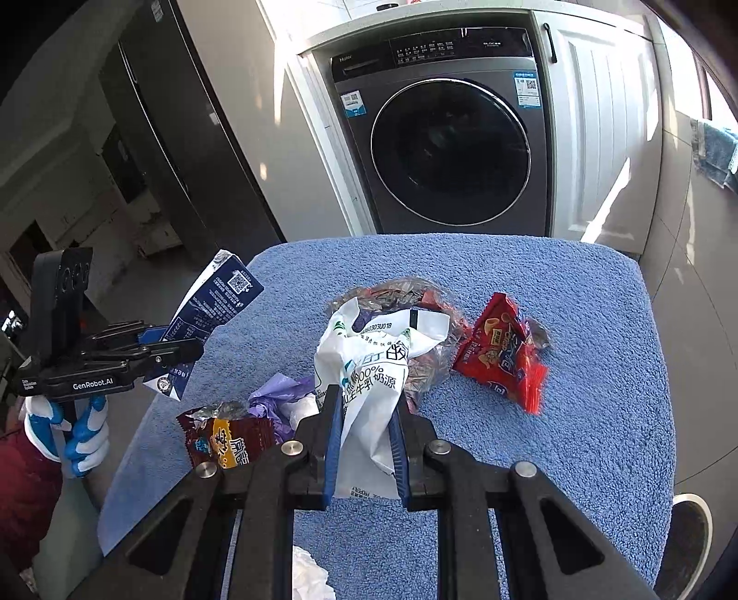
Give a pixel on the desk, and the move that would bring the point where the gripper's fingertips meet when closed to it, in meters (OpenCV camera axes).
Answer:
(577,286), offset (0.222, -0.073, 0.106)

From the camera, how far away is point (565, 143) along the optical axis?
0.53 meters

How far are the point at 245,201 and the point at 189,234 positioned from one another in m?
0.67

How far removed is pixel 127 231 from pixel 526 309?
13.638 ft

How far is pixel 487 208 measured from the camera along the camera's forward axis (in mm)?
769

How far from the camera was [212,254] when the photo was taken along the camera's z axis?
1.54 m

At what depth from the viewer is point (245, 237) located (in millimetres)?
1304

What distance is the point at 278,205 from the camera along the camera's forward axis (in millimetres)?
1004

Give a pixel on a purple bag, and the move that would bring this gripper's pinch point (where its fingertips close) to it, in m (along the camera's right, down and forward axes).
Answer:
(277, 393), offset (-0.072, 0.022, 0.092)

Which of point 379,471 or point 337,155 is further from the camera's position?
point 337,155

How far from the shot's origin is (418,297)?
0.792 ft

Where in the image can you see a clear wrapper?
(401,291)

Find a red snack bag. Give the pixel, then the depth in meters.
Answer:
[501, 353], 0.192 meters

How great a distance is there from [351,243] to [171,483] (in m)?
0.39

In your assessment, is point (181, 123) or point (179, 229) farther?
point (179, 229)

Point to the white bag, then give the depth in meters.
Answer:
(369,369), 0.120 meters

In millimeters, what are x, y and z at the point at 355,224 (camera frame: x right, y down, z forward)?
(-32, -360, 1008)

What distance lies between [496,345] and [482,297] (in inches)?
3.49

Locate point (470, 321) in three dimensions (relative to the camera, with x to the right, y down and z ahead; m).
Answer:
(0.100, -0.001, 0.254)

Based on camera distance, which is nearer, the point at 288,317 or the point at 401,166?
the point at 288,317

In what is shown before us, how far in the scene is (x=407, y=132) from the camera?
0.68m

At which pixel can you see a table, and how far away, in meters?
(577, 323), 0.211 meters

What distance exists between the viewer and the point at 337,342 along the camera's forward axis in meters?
0.15
